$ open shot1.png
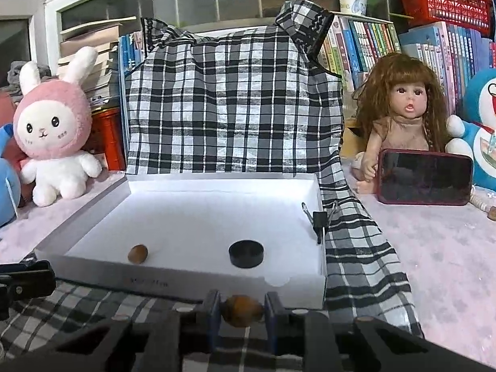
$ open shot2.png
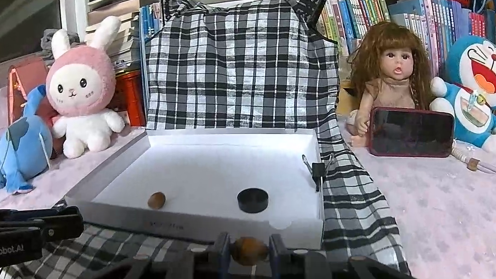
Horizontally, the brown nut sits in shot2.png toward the left.
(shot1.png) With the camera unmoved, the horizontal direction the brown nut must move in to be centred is right.
